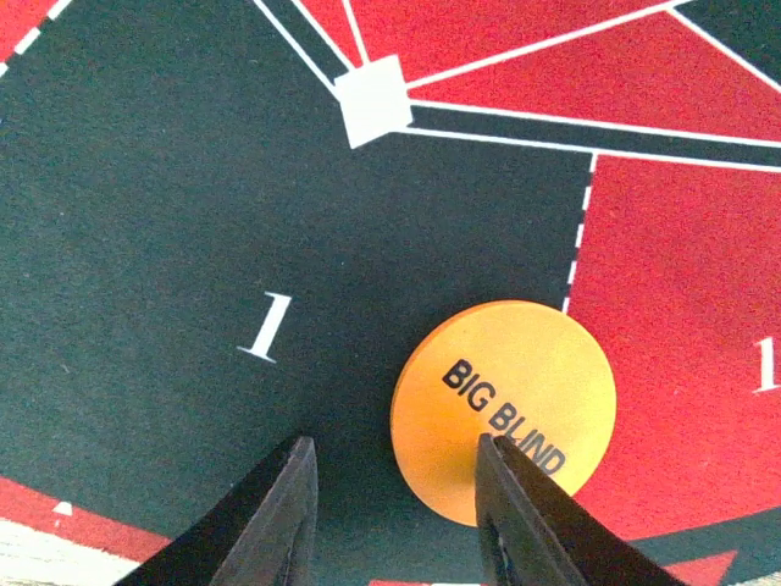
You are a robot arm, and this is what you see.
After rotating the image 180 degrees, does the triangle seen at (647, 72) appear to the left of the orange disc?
yes
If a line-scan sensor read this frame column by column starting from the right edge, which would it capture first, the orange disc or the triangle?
the triangle
